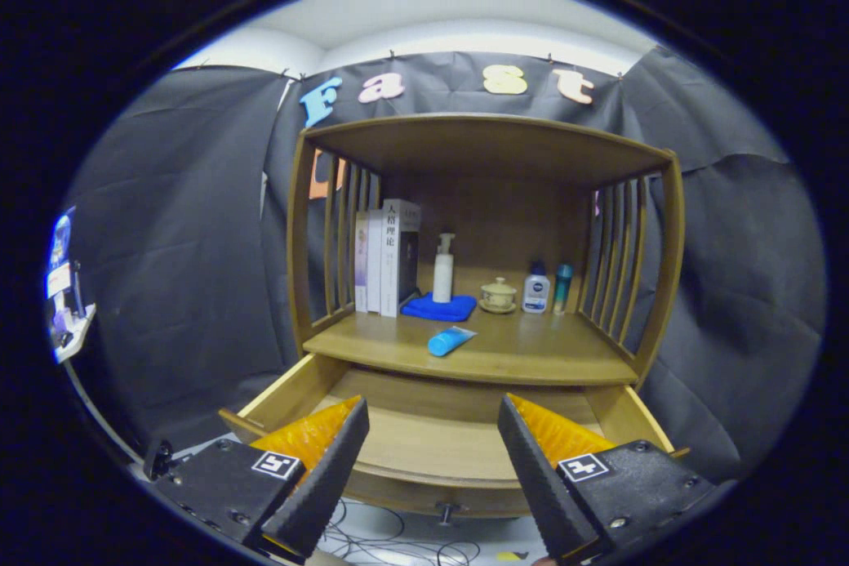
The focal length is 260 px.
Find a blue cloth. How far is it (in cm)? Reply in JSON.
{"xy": [453, 311], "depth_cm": 53.7}
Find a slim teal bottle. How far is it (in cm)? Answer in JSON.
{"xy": [562, 268], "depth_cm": 57.6}
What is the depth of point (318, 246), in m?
0.96
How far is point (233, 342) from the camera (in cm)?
90.2
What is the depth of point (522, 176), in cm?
51.8
